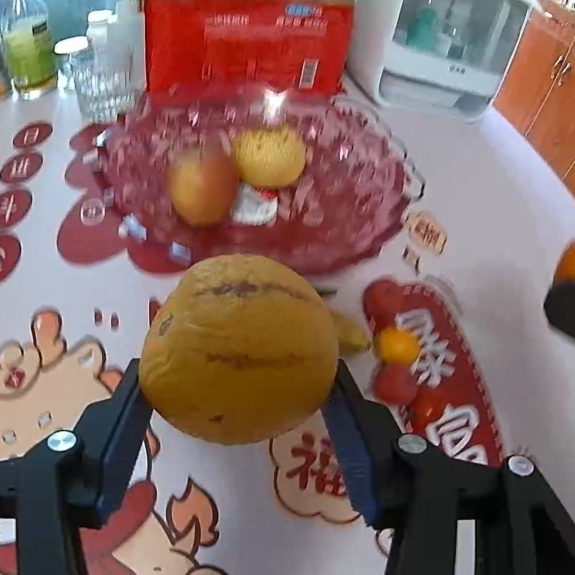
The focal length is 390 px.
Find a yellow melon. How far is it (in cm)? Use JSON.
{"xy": [239, 357], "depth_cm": 8.3}
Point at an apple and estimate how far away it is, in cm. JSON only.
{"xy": [204, 181], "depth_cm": 31.4}
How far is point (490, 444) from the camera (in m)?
0.247
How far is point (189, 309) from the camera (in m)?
0.089
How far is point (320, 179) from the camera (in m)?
0.388
